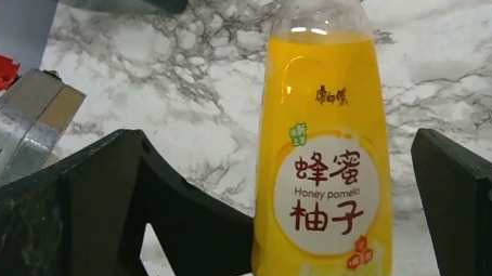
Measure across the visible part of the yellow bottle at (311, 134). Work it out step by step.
True size ~ 5.1 cm
Edges: (260, 134), (386, 134)
Size in the image = 386 - 260 = 126 px
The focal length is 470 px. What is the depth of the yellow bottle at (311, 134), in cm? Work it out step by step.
Distance from the camera = focal length * true size / size in the image = 470 * 5.1 / 126 = 19.0 cm
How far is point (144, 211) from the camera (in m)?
0.245
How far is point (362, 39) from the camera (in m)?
0.184
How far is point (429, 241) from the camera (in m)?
0.386
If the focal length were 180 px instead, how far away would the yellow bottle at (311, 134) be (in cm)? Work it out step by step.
Distance from the camera = focal length * true size / size in the image = 180 * 5.1 / 126 = 7.3 cm
